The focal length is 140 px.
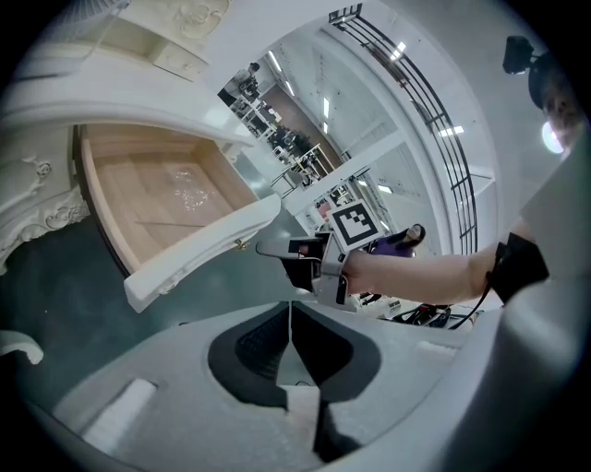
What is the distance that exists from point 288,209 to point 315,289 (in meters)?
2.581

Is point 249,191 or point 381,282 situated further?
point 249,191

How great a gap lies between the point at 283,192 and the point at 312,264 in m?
3.438

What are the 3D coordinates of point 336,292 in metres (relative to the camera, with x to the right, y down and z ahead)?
(0.063, 0.082, 0.187)

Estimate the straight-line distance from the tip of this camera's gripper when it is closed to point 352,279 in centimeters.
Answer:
11.6

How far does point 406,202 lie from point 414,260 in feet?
13.837

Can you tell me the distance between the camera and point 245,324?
0.070 metres

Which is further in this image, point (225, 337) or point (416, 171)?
point (416, 171)

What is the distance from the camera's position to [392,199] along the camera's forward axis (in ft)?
11.195

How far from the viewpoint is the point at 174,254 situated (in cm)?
10.7

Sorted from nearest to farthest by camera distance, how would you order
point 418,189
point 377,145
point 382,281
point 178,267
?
point 178,267
point 382,281
point 377,145
point 418,189

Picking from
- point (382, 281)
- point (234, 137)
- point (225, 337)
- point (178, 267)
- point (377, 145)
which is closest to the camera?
point (225, 337)

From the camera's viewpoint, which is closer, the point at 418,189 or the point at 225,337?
the point at 225,337

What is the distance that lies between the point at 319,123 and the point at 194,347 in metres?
6.148

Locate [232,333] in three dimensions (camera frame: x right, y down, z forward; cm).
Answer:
(-3.2, 5.1, 6.1)

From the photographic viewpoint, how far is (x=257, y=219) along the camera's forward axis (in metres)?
0.257

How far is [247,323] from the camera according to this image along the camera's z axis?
2.83 inches

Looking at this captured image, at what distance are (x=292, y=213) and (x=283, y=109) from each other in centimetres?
489.9

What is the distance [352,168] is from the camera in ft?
6.690

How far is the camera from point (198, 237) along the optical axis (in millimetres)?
138

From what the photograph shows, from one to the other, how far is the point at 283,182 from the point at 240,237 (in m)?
3.519

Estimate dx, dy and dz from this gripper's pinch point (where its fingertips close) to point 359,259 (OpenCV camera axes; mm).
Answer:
(87, -19, 76)

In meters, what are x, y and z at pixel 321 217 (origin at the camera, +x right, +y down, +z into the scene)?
(0.715, -0.459, 3.382)

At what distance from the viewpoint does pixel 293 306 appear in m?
0.097

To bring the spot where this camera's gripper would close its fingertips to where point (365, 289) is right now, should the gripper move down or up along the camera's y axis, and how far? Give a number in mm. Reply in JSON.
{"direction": "down", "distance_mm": 26}

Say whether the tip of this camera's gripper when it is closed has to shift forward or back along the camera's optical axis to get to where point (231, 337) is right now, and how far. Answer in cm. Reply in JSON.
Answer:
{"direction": "back", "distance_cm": 5.3}

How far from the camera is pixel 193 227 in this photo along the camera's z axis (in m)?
0.250
